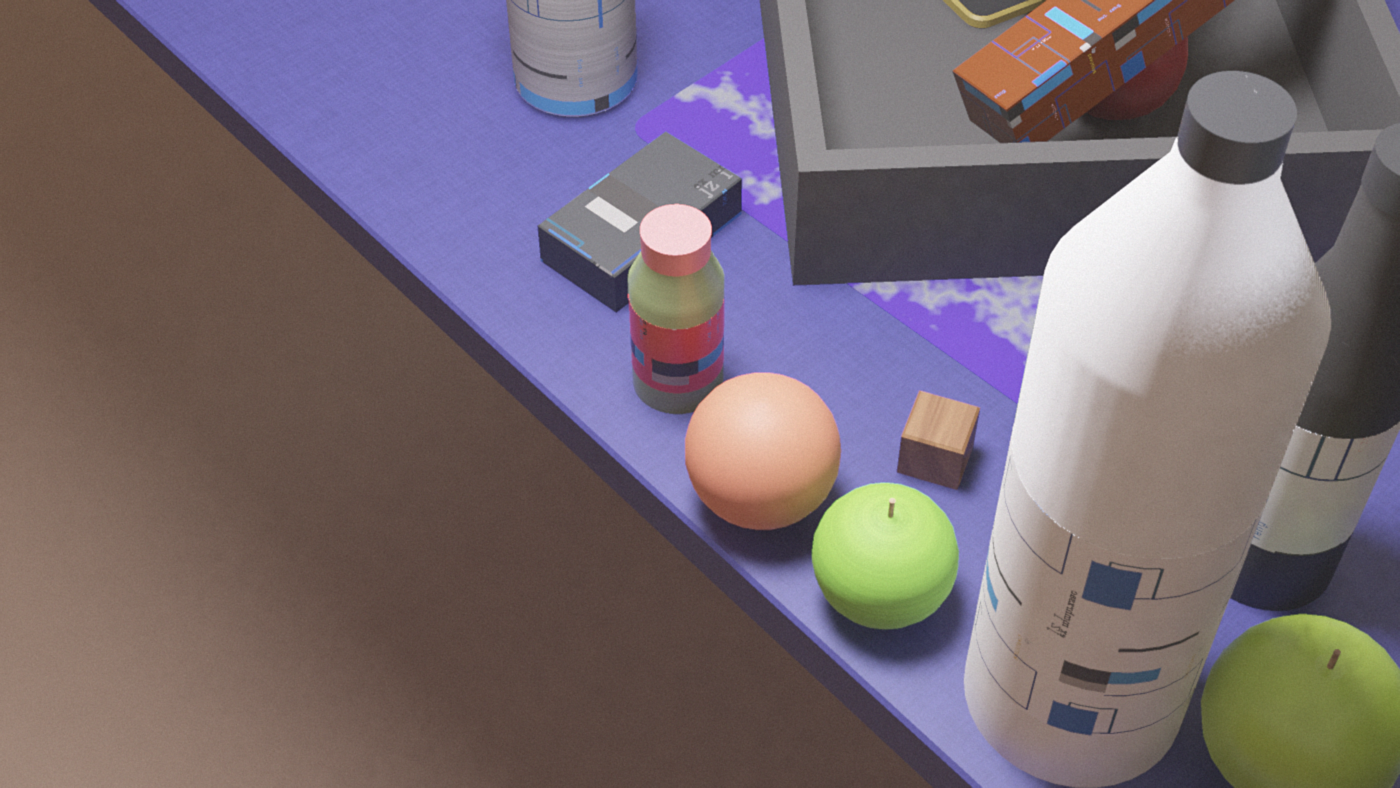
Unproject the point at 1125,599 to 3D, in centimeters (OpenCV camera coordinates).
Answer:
(14.4, 6.9, 63.2)

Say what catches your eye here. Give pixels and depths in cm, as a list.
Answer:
- bottle (676,311): 80.1 cm
- ball (762,451): 76.3 cm

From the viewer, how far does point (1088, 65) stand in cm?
87.5

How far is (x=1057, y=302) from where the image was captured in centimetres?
57.5

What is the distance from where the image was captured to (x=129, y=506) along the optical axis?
1828 mm

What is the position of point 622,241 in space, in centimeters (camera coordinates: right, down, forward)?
(-3.7, -7.2, 88.8)

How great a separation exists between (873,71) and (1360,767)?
0.471m

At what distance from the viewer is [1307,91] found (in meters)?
0.991

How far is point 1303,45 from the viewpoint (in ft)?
3.283

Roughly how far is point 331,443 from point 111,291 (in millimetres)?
336

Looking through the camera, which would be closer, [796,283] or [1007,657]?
[1007,657]

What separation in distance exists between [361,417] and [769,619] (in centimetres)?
116.5

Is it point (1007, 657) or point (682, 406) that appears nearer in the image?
point (1007, 657)

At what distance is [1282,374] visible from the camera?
0.555 meters

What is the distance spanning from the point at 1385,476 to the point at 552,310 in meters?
0.387

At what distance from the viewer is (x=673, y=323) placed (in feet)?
2.643

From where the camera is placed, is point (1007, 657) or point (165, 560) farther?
point (165, 560)

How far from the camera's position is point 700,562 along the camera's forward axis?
32.50 inches
